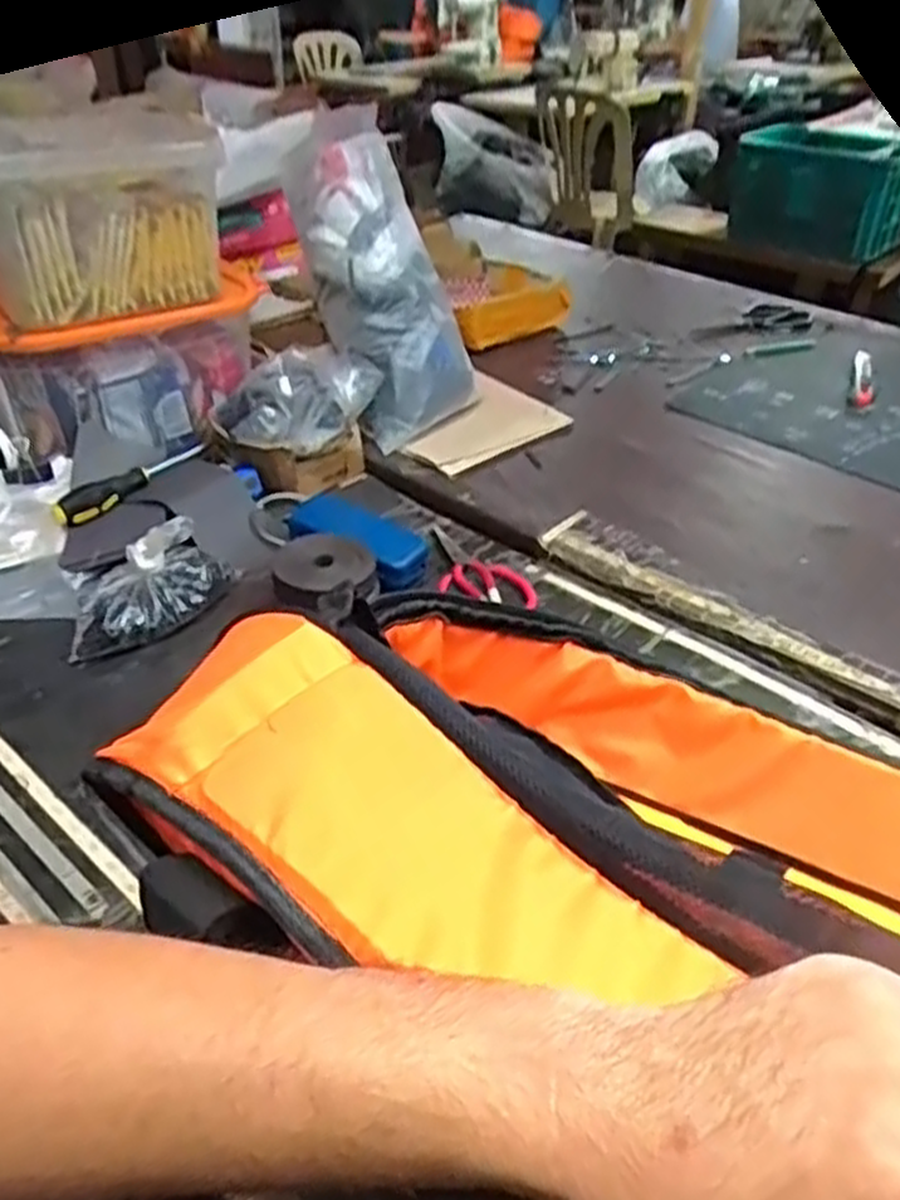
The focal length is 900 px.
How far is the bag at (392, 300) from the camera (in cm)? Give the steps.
Edges: (316, 115), (436, 424)
Physical span across the line of sight ≈ 41.4 cm
Span in the image = √((436 − 316)² + (424 − 115)²) = 331 px
Depth = focal length × physical span ÷ span in the image = 900 × 41.4 ÷ 331 = 112.6 cm
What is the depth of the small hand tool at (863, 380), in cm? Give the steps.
Edges: (861, 349), (861, 410)
Physical span across the line of sight ≈ 8.8 cm
Span in the image = 410 − 349 = 61 px
Depth = focal length × physical span ÷ span in the image = 900 × 8.8 ÷ 61 = 129.8 cm
